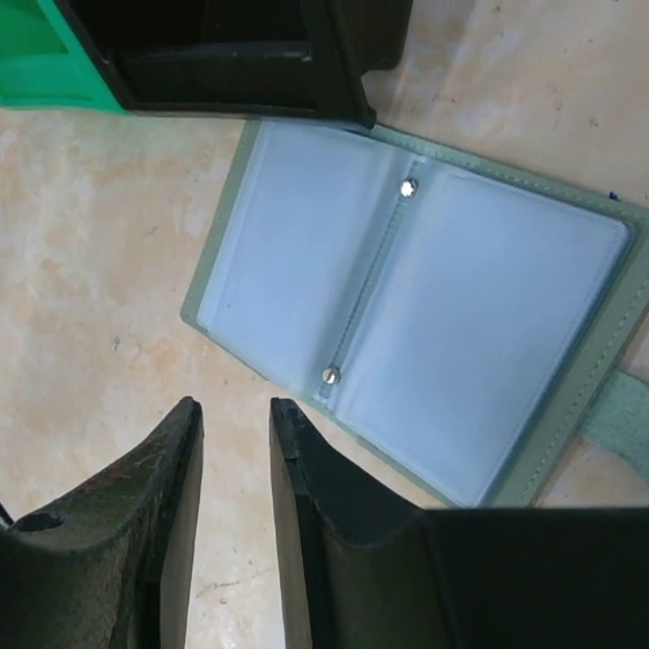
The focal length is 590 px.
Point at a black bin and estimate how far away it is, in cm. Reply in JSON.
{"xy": [242, 57], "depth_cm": 18.8}
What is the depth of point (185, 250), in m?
0.274
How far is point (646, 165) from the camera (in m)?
0.154
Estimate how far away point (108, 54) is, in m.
0.221
